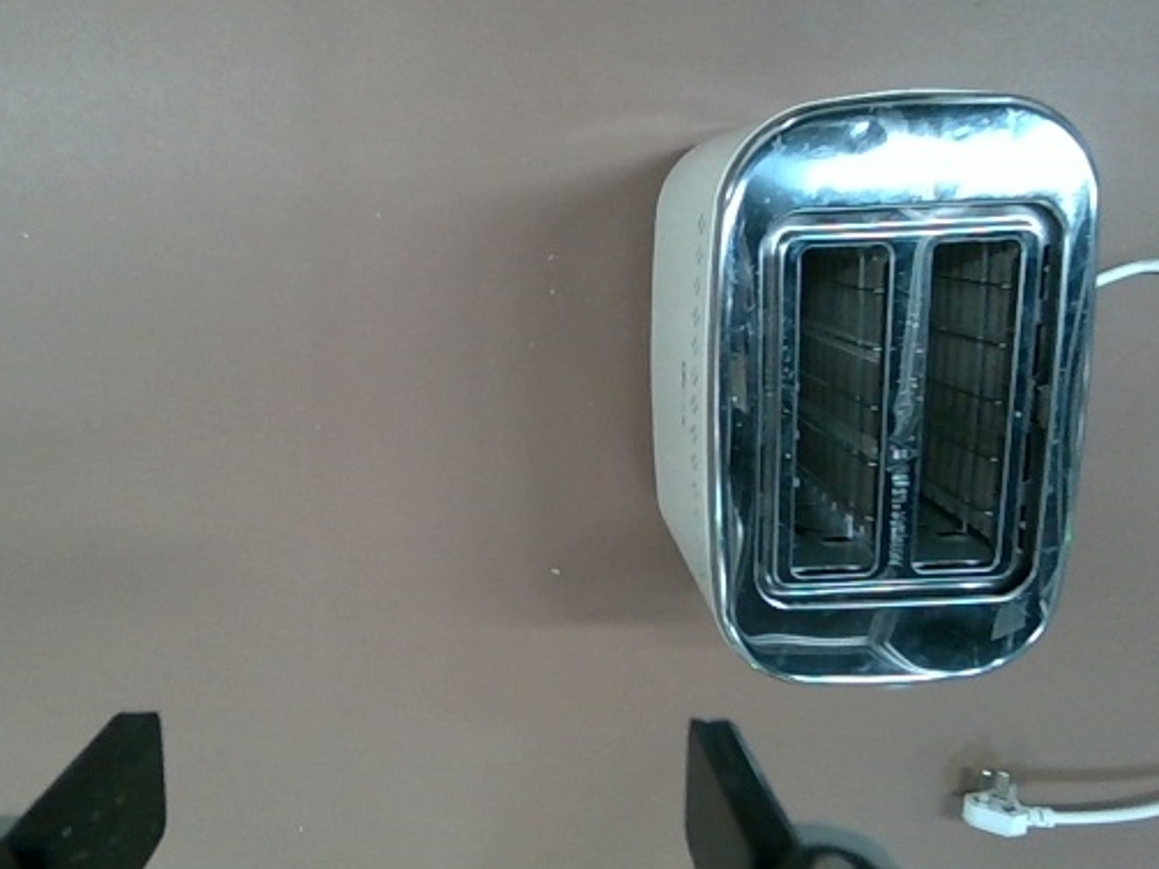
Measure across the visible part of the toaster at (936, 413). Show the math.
True span ≈ 24.8 cm
Opposite edges: (936, 91), (936, 678)
Span in the image = 678 - 91 = 587 px
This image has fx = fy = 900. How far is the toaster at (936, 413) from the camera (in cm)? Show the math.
Depth = focal length · true span / span in the image = 900 · 24.8 / 587 = 38.0 cm
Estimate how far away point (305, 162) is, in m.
0.518
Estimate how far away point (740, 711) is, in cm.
58.7
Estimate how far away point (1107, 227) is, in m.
0.522
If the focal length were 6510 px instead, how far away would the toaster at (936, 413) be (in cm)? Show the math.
Depth = focal length · true span / span in the image = 6510 · 24.8 / 587 = 275.0 cm
